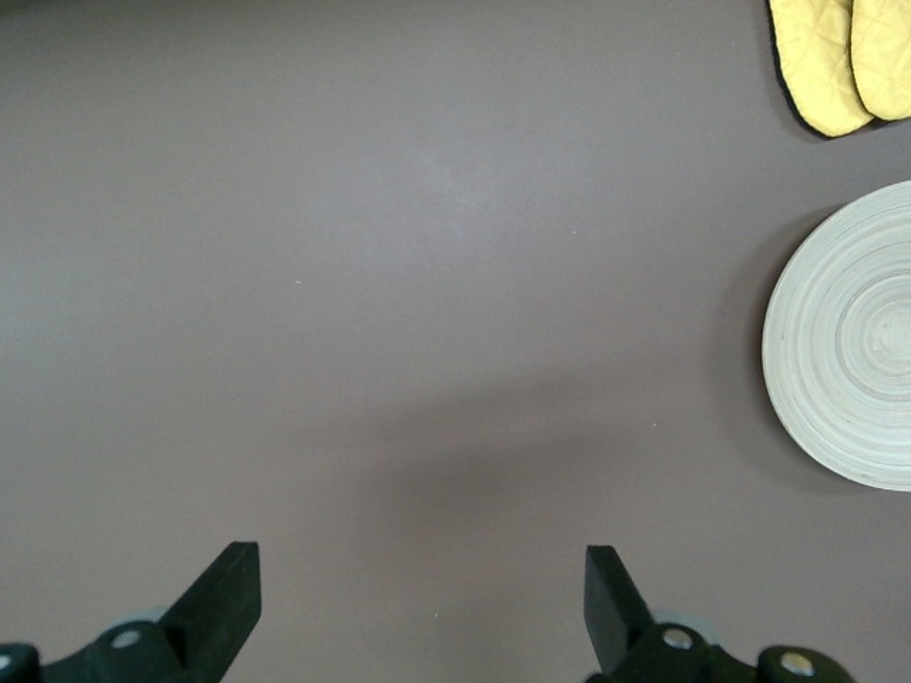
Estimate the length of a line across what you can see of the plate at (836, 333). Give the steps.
Actual span ≈ 25.7 cm
Opposite edges: (836, 212), (836, 471)
Apparent span = 471 - 212 = 259 px
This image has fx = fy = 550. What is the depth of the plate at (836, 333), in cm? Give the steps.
Depth = focal length * actual span / apparent span = 550 * 25.7 / 259 = 54.6 cm
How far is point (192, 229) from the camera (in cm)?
55.4
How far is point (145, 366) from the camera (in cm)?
57.4
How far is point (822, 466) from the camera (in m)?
0.57
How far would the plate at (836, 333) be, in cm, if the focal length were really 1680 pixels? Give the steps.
Depth = focal length * actual span / apparent span = 1680 * 25.7 / 259 = 166.7 cm
